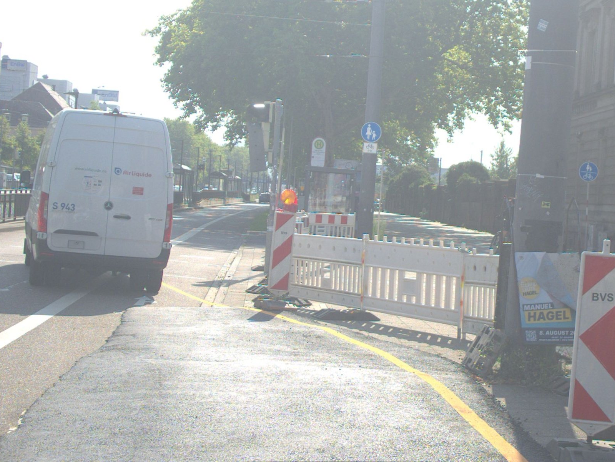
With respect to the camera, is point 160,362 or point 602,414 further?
point 160,362

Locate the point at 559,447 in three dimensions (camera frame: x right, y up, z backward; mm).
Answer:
(1675, -1427, -8731)

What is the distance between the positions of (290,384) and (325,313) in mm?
7619

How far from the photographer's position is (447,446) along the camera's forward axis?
323 inches

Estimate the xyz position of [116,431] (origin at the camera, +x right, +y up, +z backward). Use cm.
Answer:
(-127, -131, -875)

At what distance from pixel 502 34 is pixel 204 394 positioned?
164 feet

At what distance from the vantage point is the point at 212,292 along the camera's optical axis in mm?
21532

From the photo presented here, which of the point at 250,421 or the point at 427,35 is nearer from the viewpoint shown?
the point at 250,421

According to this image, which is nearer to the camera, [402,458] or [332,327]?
[402,458]

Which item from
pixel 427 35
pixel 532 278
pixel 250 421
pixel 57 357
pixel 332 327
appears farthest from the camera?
pixel 427 35

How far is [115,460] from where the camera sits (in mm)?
7840

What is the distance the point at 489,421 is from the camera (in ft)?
30.1

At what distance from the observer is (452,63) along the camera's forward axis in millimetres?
55912

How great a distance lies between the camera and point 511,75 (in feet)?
196

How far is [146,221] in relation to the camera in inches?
736

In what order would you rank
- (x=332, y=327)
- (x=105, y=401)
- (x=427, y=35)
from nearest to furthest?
(x=105, y=401) → (x=332, y=327) → (x=427, y=35)

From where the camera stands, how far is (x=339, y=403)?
387 inches

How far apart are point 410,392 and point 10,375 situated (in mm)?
3452

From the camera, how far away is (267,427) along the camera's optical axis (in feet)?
28.7

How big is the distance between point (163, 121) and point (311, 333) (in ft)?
18.0

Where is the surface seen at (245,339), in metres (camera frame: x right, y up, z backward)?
(-0.66, -1.15, -14.16)

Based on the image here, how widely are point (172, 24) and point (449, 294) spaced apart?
155ft

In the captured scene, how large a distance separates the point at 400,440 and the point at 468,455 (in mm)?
600
